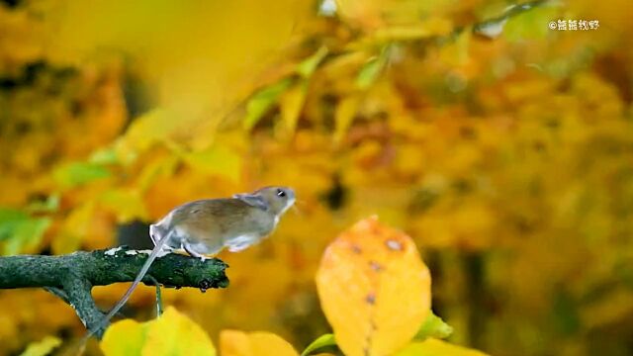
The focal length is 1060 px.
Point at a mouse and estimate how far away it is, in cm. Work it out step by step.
Position in the image: (213, 229)
Edge pixels: (88, 334), (292, 190)
Size in pixels = √((292 − 88)² + (334 − 190)²) = 250 px
True size ≈ 15.5 cm
Distance = focal length × true size / size in pixels = 1060 × 15.5 / 250 = 65.7 cm
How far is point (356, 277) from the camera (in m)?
0.666
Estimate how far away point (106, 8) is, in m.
0.664
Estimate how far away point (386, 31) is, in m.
0.924
